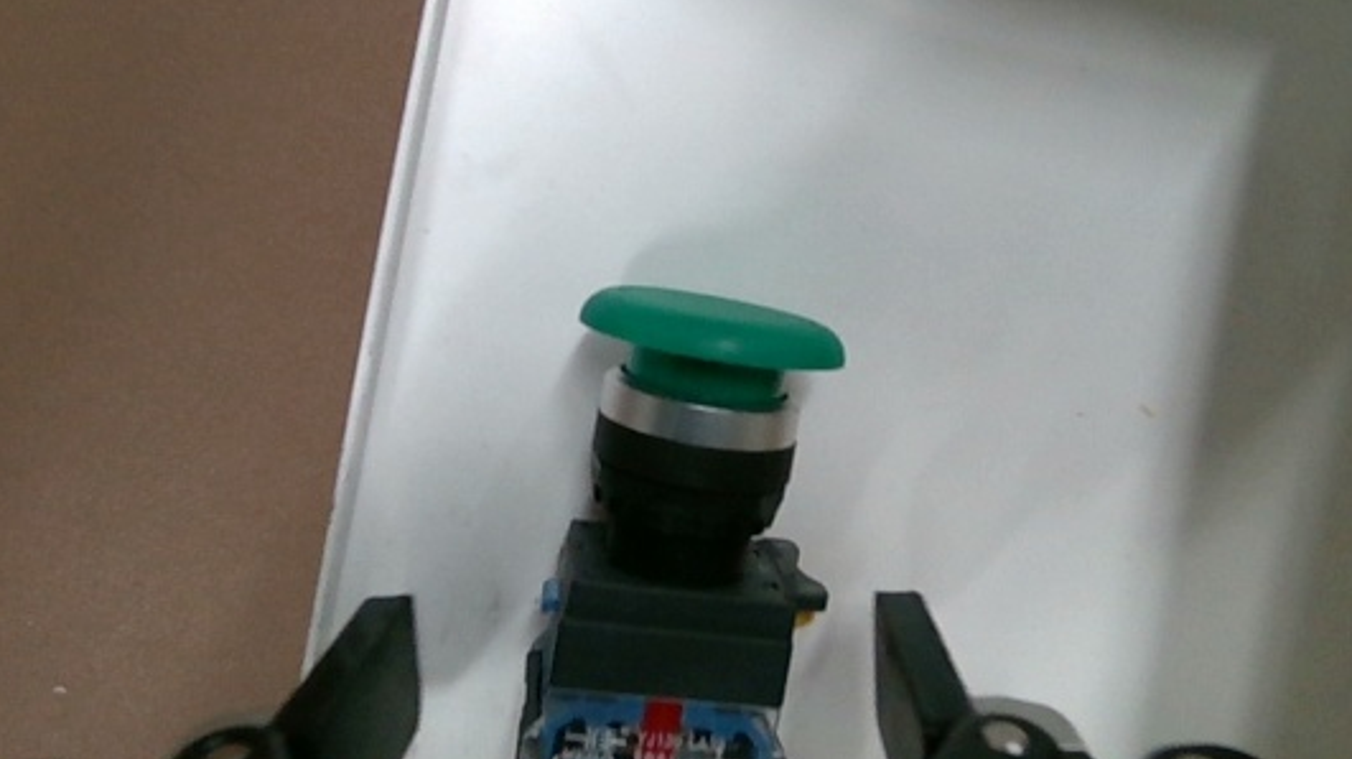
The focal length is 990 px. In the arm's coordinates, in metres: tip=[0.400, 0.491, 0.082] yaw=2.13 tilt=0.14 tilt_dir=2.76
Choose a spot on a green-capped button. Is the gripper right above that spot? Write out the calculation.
Green-capped button: at (676, 518)
Where the gripper would land: (643, 627)
Gap right in the picture ≈ 0.004 m
Gap up in the picture ≈ 0.027 m
Picture right, in the arm's axes = (cos(yaw), sin(yaw)) = (cos(2.13), sin(2.13)) = (-0.531, 0.848)
Picture up, in the arm's axes = (-sin(yaw), cos(yaw)) = (-0.848, -0.531)
Move = gap right × picture right + gap up × picture up = 0.004 × (-0.531, 0.848) + 0.027 × (-0.848, -0.531) = (-0.025, -0.011) m
Target = tip + move = (0.400, 0.491) + (-0.025, -0.011) = (0.375, 0.480) m
Length of the move = √((-0.025)² + (-0.011)²) = 0.027 m
Lined up (within 0.02 m)? 0.027 ≥ 0.02, so no
